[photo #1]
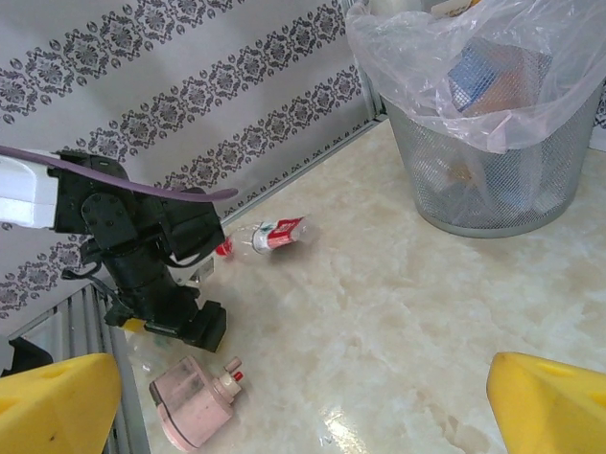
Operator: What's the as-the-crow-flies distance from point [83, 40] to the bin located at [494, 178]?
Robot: roughly 60.9 centimetres
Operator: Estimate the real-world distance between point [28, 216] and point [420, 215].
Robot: Roughly 47.3 centimetres.
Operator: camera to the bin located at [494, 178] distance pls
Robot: I'd say 41.3 centimetres.
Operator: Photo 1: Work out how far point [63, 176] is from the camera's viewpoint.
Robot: Roughly 32.6 centimetres from the viewpoint.
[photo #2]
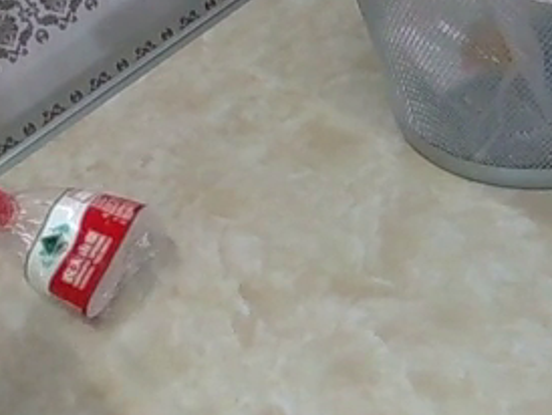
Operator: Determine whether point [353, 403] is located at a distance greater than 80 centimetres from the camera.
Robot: no
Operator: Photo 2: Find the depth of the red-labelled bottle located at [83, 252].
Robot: Roughly 50.4 centimetres from the viewpoint.
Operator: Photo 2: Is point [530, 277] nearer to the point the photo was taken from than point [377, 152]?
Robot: yes
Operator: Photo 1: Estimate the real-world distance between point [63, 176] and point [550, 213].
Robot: Close to 52.8 centimetres.
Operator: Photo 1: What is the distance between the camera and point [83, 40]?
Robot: Its depth is about 56.7 centimetres.
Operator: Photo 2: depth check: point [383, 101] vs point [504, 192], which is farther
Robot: Point [383, 101] is deeper.
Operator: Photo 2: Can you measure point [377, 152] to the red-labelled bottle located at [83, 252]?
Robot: About 21.5 centimetres apart.
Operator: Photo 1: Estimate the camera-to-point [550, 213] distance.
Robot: 45.6 centimetres.
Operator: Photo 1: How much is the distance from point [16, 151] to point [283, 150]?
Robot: About 55.6 centimetres apart.
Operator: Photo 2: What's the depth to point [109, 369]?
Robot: Estimated at 49.6 centimetres.
